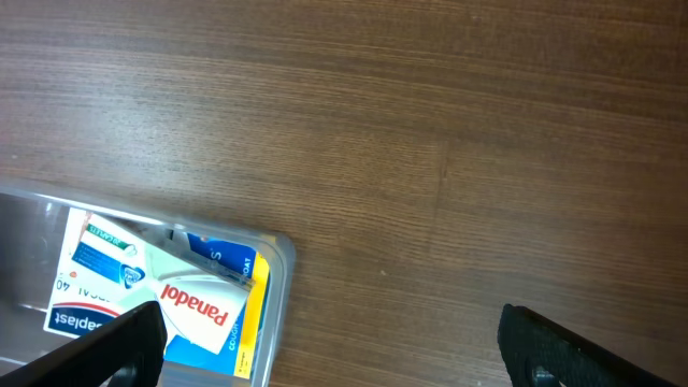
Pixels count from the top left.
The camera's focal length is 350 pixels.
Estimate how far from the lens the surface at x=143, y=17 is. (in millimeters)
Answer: 305
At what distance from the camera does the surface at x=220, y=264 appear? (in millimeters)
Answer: 258
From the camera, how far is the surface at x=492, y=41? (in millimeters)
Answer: 282
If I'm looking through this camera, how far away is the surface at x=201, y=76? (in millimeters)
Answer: 300
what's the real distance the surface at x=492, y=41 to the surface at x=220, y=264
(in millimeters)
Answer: 278
